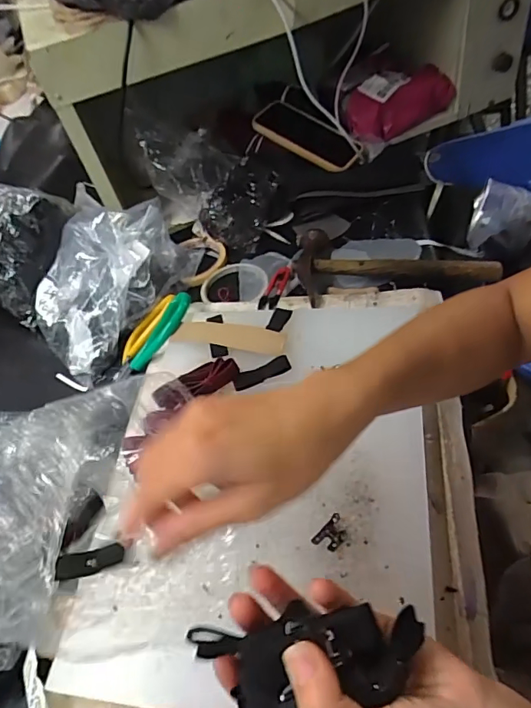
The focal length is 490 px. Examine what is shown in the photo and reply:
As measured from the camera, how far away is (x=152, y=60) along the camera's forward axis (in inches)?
22.31

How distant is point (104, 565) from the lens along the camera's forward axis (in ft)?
1.229

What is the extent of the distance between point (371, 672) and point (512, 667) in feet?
0.824

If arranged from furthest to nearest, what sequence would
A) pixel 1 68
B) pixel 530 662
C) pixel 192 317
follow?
pixel 1 68 > pixel 192 317 > pixel 530 662

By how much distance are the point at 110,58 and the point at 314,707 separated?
2.036ft

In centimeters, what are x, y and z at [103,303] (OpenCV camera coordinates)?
(-19.4, -6.0, 58.1)

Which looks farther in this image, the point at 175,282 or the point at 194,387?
the point at 175,282

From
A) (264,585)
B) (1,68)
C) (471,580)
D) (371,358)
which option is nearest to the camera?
(264,585)

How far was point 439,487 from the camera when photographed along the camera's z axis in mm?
391

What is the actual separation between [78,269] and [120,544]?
0.349 metres

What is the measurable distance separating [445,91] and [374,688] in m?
0.810

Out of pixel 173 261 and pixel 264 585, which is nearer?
pixel 264 585

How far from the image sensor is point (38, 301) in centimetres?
62.3

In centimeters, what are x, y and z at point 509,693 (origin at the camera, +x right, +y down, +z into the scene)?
(12.5, 17.3, 24.9)

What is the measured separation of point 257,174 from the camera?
705mm

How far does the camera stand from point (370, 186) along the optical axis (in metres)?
0.681

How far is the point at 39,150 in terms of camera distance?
0.837 m

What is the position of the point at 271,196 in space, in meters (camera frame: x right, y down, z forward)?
(0.008, -0.218, 0.676)

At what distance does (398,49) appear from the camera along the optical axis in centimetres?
86.5

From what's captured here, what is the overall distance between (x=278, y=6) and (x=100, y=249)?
35.9cm

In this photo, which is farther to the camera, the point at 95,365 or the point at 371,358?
the point at 95,365

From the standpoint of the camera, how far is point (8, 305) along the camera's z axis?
627mm

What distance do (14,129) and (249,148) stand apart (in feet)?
1.556
